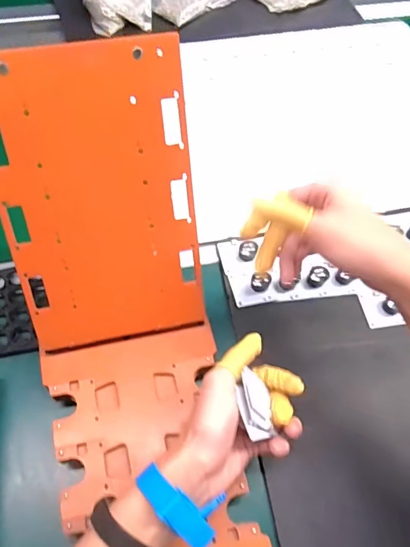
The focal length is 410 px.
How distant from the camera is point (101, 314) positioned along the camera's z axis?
14.96 inches

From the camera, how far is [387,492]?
373 mm

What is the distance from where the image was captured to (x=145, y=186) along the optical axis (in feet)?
1.18

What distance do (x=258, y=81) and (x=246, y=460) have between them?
551 mm

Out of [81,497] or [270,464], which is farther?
[270,464]

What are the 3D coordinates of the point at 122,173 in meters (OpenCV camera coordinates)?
(-0.069, -0.076, 0.351)

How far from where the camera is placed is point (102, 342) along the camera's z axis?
39.8 centimetres

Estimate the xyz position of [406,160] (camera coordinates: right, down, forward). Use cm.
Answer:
(27.3, -14.4, 62.2)

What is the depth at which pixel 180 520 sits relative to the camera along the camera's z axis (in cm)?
25.6

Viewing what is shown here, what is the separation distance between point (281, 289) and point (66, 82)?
29.1 cm

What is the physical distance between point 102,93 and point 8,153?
84 millimetres

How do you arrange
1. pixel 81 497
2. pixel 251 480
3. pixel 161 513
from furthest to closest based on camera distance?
pixel 251 480 > pixel 81 497 > pixel 161 513

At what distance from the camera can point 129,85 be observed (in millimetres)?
335

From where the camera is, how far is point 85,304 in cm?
37.3

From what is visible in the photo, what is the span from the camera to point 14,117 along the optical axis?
1.044ft

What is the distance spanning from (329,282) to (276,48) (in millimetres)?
420

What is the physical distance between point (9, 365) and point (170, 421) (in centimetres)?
18.4

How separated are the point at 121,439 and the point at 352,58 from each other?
0.68 m

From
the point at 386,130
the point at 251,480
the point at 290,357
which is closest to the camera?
the point at 251,480

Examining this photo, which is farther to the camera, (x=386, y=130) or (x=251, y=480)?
(x=386, y=130)

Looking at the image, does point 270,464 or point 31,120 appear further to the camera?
point 270,464

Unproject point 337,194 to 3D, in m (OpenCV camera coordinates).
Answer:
(0.100, -0.055, 0.338)

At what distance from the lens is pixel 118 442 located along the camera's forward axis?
346 millimetres
